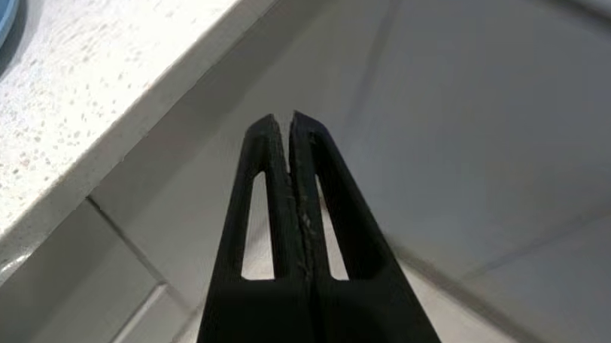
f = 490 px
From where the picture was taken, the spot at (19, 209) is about 26 centimeters away.
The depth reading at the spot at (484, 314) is 108 centimeters.
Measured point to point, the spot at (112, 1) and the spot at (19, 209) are 16 centimeters apart.
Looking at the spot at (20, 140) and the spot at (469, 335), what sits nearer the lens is the spot at (20, 140).
